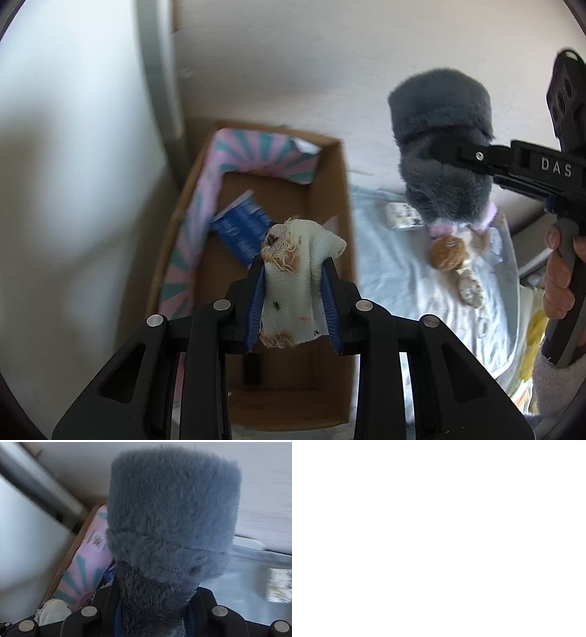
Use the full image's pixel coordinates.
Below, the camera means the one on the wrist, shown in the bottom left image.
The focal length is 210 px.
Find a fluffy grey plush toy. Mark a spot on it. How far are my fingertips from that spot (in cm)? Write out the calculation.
Where the fingertips would meet: pixel (152, 571), depth ≈ 12.9 cm
Fluffy grey plush toy: pixel (172, 531), depth ≈ 7.5 cm
Forward = object depth - fingertip depth = 7.5 - 12.9 = -5.4 cm
Right of the fingertips ≈ 0.6 cm
Down from the fingertips ≈ -3.0 cm
Distance = sqrt(forward^2 + right^2 + down^2) = sqrt((-5.4)^2 + 0.6^2 + (-3.0)^2) = 6.2 cm
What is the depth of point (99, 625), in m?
0.069
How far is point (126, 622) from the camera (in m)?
0.085
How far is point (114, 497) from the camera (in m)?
0.084
